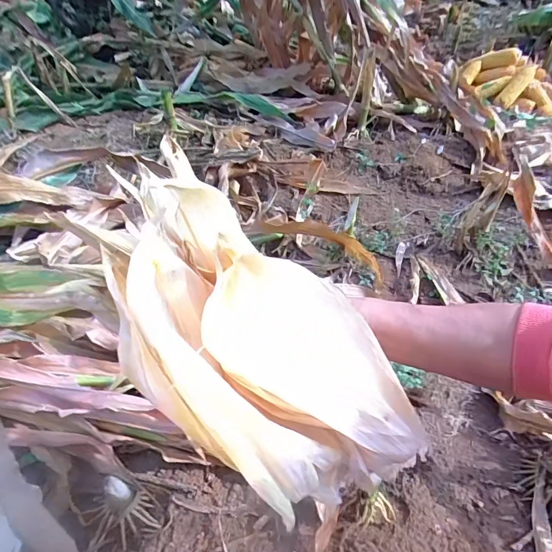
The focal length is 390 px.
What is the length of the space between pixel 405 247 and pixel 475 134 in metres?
0.671

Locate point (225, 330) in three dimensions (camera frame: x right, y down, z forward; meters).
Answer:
(-0.039, 0.042, 0.305)

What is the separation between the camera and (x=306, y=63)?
5.532 ft

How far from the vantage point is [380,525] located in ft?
1.936

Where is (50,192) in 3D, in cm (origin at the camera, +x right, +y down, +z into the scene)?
(-56.6, -20.8, 98.0)

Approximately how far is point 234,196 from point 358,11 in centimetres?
89.4

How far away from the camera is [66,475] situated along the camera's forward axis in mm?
619

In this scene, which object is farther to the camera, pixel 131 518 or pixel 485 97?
pixel 485 97

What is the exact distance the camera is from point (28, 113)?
1616 millimetres

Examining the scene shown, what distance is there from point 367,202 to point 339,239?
12.41 inches

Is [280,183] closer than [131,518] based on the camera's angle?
No

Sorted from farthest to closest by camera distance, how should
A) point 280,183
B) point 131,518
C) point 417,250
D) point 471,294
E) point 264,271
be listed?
1. point 280,183
2. point 417,250
3. point 471,294
4. point 131,518
5. point 264,271

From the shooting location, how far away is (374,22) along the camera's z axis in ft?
4.899

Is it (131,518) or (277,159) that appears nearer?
(131,518)

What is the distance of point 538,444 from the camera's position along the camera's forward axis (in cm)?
70.4

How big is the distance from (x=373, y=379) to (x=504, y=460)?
0.550m

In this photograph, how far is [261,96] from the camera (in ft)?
5.407

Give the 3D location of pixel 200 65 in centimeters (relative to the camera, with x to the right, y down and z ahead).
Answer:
(-33.7, -93.9, 174.4)

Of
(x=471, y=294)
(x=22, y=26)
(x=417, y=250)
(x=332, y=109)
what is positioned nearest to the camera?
(x=471, y=294)

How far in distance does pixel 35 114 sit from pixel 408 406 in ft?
6.123

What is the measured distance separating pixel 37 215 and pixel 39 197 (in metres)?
0.052

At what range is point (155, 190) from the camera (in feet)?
1.194

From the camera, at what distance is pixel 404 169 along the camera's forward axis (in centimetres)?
140.1
